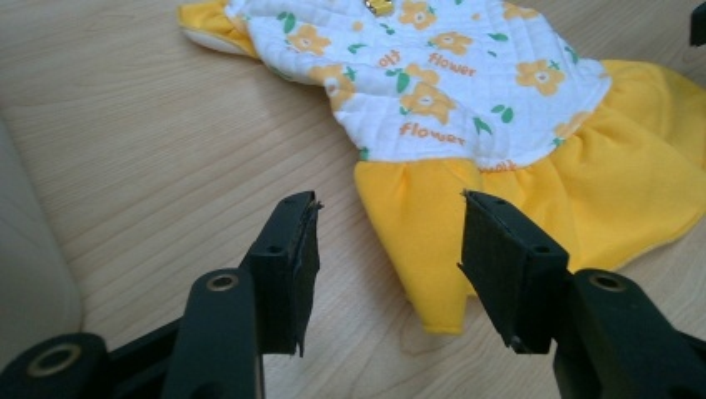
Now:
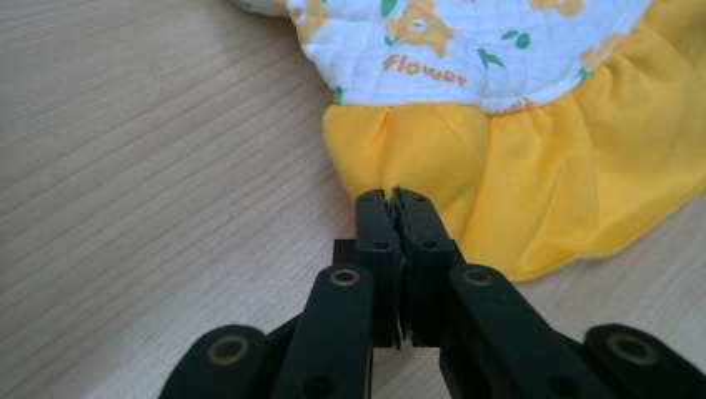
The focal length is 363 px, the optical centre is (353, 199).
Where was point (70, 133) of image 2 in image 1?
[148, 182]
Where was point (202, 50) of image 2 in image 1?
[252, 115]
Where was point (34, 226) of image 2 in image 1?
[118, 257]
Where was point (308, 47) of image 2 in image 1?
[339, 114]
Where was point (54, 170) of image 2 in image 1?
[134, 211]
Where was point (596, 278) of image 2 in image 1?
hidden
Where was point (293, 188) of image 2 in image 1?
[329, 230]
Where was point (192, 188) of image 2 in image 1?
[245, 228]
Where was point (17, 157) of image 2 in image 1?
[106, 200]
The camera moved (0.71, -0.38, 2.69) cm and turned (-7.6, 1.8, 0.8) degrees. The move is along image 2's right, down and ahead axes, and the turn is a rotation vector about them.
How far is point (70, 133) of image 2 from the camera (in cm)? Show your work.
In image 1: (148, 182)
Lens distortion: small
With the camera's turn undone = (148, 182) rotated by (7.6, -1.8, -0.8) degrees = (129, 135)
Parallax in x = 129 - 70 = 59 px
Pixels from centre = 129 - 353 = -224 px
Depth = (focal length × move right - pixels from centre × move ahead) / parallax = (363 × 0.71 - (-224) × 2.69) / 59 = (257.73 - (-602.56)) / 59 = 860.29 / 59 = 14.6 cm
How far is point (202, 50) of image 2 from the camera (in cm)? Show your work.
In image 1: (252, 115)
Lens distortion: small
With the camera's turn undone = (252, 115) rotated by (7.6, -1.8, -0.8) degrees = (234, 63)
Parallax in x = 234 - 202 = 32 px
Pixels from centre = 234 - 353 = -119 px
Depth = (focal length × move right - pixels from centre × move ahead) / parallax = (363 × 0.71 - (-119) × 2.69) / 32 = (257.73 - (-320.11)) / 32 = 577.84 / 32 = 18.1 cm
